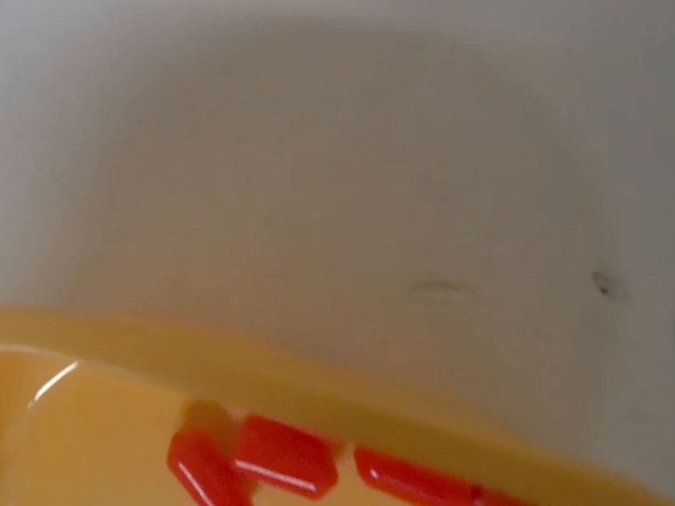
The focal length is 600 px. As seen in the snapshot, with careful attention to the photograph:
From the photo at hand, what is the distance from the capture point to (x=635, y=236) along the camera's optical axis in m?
0.147

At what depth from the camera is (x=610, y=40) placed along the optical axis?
0.481ft

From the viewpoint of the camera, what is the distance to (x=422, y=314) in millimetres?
145

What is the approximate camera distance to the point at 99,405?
0.140 meters

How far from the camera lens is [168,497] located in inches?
5.63

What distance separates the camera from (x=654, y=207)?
0.484ft

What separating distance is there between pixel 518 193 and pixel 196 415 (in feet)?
0.282

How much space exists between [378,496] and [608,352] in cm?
5.7

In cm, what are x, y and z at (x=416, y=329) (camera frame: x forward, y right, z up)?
(14.5, 1.6, -1.6)

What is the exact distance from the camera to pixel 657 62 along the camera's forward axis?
147 mm

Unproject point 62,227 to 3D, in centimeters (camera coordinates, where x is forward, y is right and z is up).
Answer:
(14.0, -6.9, 0.6)

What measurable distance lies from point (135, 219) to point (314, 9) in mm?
62

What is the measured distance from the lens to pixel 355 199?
143 mm

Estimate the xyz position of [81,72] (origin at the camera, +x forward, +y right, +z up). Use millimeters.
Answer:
(138, -63, 42)

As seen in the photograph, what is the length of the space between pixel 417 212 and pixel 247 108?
45mm

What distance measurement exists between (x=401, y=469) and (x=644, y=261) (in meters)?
0.066

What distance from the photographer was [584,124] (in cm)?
14.6

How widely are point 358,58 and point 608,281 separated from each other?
7.0 centimetres
